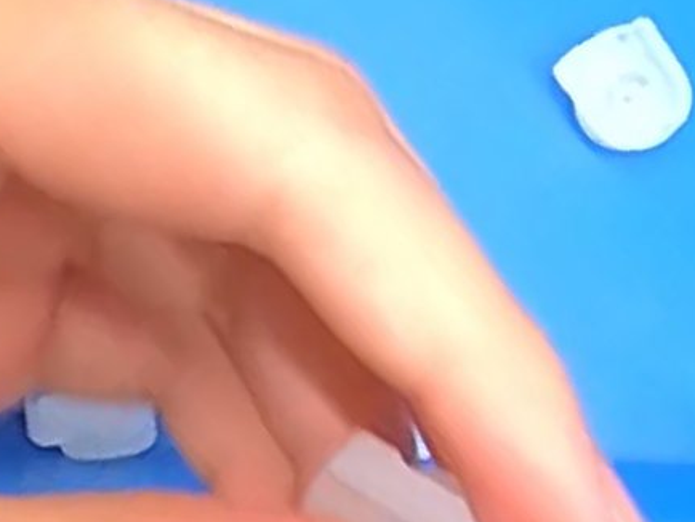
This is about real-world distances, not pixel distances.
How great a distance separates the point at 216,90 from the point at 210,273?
0.125 ft

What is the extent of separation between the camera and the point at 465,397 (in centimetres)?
9.5

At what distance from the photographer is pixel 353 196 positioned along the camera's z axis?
92mm

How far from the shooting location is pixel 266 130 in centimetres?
9.1

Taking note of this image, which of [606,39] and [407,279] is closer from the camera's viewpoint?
[407,279]

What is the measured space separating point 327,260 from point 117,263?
39 millimetres

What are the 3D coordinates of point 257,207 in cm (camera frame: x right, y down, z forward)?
(-0.7, -0.4, 9.2)

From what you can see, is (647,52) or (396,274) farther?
(647,52)

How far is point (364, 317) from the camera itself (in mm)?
94

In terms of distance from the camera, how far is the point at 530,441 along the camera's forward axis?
96mm

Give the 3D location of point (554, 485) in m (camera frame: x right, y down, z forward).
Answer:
(0.015, 0.016, 0.097)

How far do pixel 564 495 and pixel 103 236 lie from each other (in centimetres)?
5.1

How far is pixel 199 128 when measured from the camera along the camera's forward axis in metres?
0.089

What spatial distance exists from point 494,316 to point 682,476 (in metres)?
0.105

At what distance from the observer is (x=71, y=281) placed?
5.15 inches

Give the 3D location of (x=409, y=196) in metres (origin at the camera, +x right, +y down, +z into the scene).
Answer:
(0.005, -0.005, 0.094)

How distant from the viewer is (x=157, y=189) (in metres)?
0.090

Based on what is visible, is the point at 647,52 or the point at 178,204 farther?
the point at 647,52

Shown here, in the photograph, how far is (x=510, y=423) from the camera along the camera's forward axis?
95 millimetres
